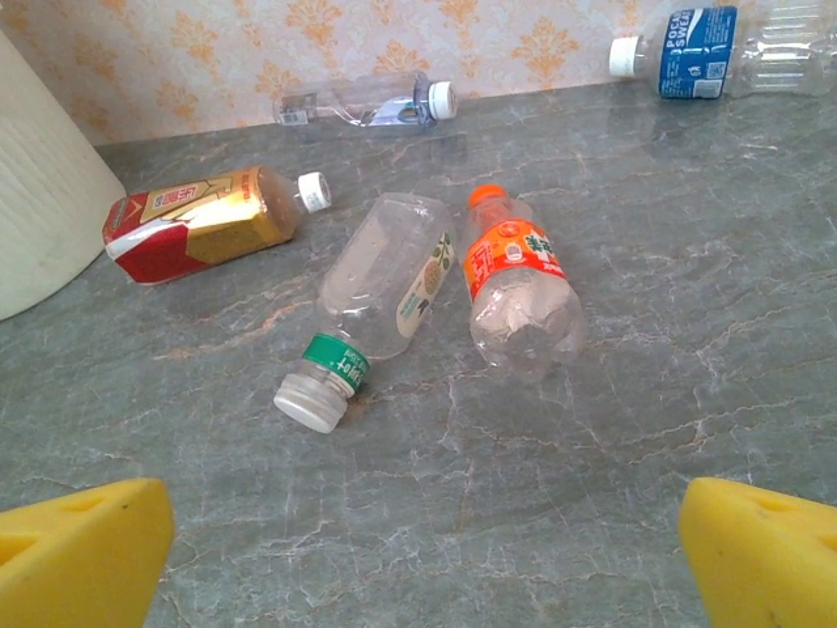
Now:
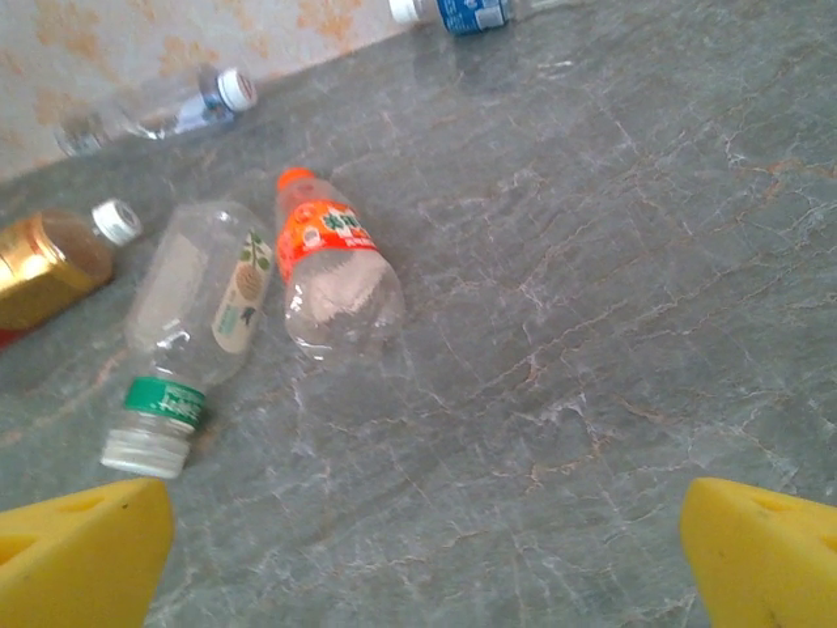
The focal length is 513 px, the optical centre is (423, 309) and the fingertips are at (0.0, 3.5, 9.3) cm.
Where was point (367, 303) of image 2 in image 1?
[557, 327]
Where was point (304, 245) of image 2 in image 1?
[505, 257]
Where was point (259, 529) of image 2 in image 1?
[394, 504]
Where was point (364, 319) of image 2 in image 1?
[550, 341]
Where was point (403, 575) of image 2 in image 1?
[531, 591]
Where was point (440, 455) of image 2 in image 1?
[587, 489]
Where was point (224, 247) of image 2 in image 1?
[418, 240]
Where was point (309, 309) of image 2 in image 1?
[503, 317]
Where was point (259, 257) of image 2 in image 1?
[445, 256]
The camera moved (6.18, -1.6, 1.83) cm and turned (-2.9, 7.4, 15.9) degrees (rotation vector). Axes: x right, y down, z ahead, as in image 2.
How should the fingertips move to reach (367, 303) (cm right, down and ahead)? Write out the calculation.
Same point in image 1: (557, 327)
Lens distortion: small
With the camera's turn undone = (557, 327) rotated by (2.9, -7.4, -15.9) degrees = (485, 274)
Shift in x = 485 - 367 = 118 px
Pixels from centre = 485 - 423 = 62 px
Depth = (focal length · move right - pixels from centre · move ahead) / shift = (513 · 6.18 - 62 · 1.83) / 118 = (3170.34 - 113.46) / 118 = 3056.88 / 118 = 25.9 cm
Right of the camera = (x - centre x) · depth / focal length = (367 - 423) · 25.9 / 513 = -2.8 cm
Down from the camera = (y - centre y) · depth / focal length = (303 - 309) · 25.9 / 513 = -0.3 cm
Offset = (right, down, depth) - fingertips = (-2.8, -0.3, 25.9) - (0.0, 3.5, 9.3) = (-2.8, -3.8, 16.6) cm
Between the fingers? no
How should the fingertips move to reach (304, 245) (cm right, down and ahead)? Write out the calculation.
Same point in image 1: (505, 257)
Lens distortion: small
With the camera's turn undone = (505, 257) rotated by (2.9, -7.4, -15.9) degrees = (418, 220)
Shift in x = 418 - 304 = 114 px
Pixels from centre = 418 - 423 = -5 px
Depth = (focal length · move right - pixels from centre · move ahead) / shift = (513 · 6.18 - (-5) · 1.83) / 114 = (3170.34 - (-9.15)) / 114 = 3179.49 / 114 = 27.9 cm
Right of the camera = (x - centre x) · depth / focal length = (304 - 423) · 27.9 / 513 = -6.5 cm
Down from the camera = (y - centre y) · depth / focal length = (245 - 309) · 27.9 / 513 = -3.5 cm
Offset = (right, down, depth) - fingertips = (-6.5, -3.5, 27.9) - (0.0, 3.5, 9.3) = (-6.5, -7.0, 18.6) cm
Between the fingers? no
